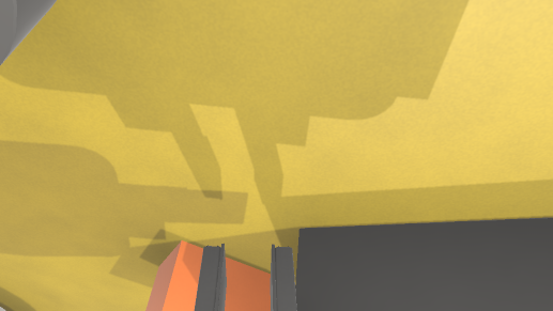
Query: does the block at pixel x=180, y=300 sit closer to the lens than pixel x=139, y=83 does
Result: Nope
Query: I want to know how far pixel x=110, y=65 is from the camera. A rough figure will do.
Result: 0.10 m
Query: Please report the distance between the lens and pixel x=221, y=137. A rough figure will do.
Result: 0.11 m
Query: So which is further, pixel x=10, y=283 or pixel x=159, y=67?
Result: Pixel x=10, y=283
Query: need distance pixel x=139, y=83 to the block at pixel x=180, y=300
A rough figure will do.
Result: 0.08 m
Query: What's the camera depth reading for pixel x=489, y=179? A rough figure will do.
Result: 0.11 m
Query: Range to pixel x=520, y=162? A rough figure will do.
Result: 0.11 m
